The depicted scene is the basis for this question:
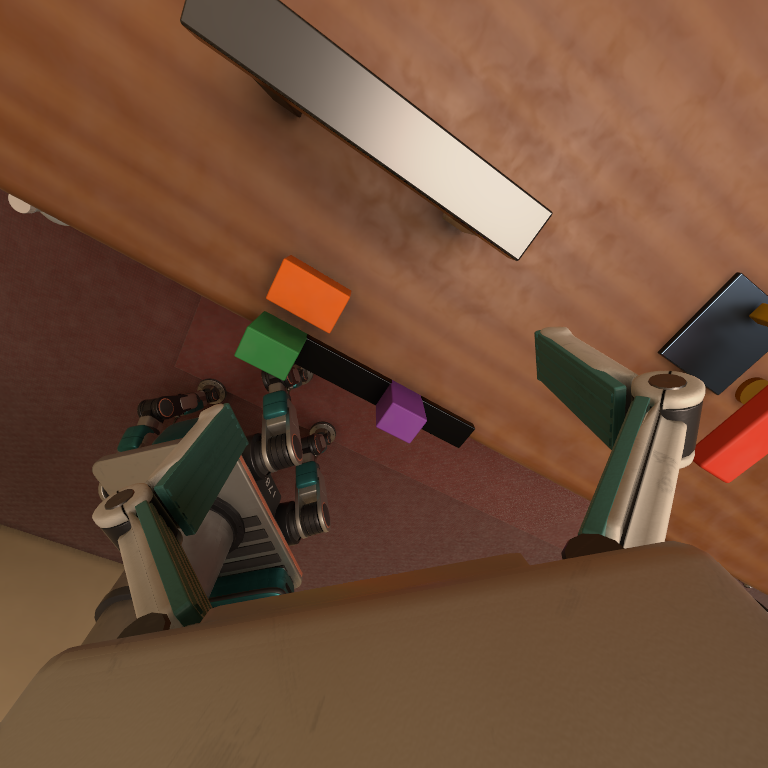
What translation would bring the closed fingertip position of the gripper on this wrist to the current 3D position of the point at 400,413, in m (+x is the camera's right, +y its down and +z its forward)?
(0.021, 0.032, 0.258)

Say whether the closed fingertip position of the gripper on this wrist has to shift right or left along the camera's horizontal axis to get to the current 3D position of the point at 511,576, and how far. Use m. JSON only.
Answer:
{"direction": "right", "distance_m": 0.018}

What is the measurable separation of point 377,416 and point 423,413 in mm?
57

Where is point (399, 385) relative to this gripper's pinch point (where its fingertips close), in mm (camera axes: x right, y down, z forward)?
(21, -1, 307)

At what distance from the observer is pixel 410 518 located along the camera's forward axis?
1.578 meters

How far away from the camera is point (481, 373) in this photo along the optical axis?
0.482m

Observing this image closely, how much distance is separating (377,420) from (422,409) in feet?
0.194

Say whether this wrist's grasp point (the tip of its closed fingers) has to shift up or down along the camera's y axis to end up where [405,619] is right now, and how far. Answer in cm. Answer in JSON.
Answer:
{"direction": "down", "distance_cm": 2.7}

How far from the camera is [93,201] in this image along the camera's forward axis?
384 mm

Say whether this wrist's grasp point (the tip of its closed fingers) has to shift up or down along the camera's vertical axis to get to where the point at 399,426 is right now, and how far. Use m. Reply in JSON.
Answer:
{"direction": "down", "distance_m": 0.049}

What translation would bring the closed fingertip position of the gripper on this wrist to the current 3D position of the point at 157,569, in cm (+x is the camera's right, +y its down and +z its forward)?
(-5.5, 4.3, -8.4)

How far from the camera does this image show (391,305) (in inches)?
17.30

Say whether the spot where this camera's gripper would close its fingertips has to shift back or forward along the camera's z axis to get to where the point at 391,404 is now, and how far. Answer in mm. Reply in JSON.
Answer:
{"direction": "forward", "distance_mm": 253}

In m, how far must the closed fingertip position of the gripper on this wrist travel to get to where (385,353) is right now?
0.297

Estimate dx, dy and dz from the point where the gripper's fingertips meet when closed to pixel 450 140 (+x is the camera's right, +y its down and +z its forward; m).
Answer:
(0.045, -0.164, 0.066)

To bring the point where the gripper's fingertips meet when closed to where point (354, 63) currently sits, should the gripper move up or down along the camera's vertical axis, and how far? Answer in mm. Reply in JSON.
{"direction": "up", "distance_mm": 198}

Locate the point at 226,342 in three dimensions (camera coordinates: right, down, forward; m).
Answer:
(-0.521, -0.137, 1.196)

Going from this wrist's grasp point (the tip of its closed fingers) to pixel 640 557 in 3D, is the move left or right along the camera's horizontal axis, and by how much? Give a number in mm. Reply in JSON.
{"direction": "right", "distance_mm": 34}

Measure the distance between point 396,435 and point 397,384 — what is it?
7.1cm

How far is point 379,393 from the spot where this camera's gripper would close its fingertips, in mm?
304
